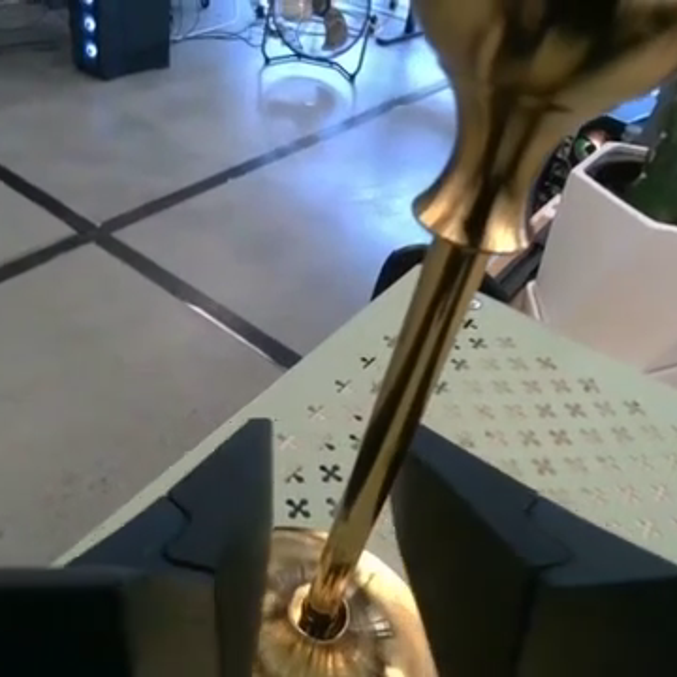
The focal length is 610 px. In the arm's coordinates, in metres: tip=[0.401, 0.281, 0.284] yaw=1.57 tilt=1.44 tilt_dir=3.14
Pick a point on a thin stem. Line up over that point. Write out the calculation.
Thin stem: pixel (397, 384)
Where the gripper would land: (316, 600)
Offset right in the image: about 0.003 m
Offset up in the image: about -0.022 m (measured in the arm's xy plane; from this camera angle, the point appears above the landing spot)
Image right, in the arm's axes = (cos(yaw), sin(yaw)) = (cos(1.57), sin(1.57)) = (0.001, 1.000)
Image up, in the arm's axes = (-sin(yaw), cos(yaw)) = (-1.000, 0.001)
Move = offset right * image right + offset up * image up = 0.003 * (0.001, 1.000) + (-0.022) * (-1.000, 0.001) = (0.022, 0.003) m
Goal = tip + move = (0.401, 0.281) + (0.022, 0.003) = (0.423, 0.284) m
Distance to move = sqrt(0.022^2 + 0.003^2) = 0.022 m
Lined up already (within 0.02 m)? 0.022 >= 0.02, so no
